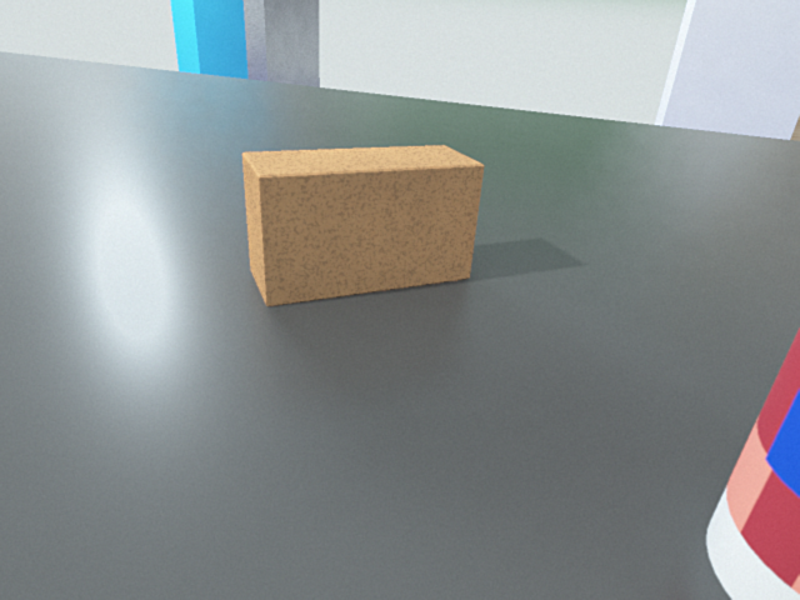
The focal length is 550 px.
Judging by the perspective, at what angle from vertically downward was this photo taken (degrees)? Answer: 62 deg.
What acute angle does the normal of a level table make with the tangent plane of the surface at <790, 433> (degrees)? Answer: 0 deg.
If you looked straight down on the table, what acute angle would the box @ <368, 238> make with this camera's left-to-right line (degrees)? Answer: 23 deg.
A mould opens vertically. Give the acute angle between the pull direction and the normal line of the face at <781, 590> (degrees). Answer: 90 deg.
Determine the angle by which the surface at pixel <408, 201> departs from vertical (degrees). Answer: 0 deg.
